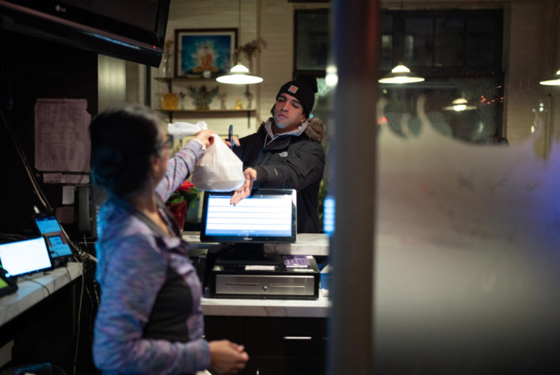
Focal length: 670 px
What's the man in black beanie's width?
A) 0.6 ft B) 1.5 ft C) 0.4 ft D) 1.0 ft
B
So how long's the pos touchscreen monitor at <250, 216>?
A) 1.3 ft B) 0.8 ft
A
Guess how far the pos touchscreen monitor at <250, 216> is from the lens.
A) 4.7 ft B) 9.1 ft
B
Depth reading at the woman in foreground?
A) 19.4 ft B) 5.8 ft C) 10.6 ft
B
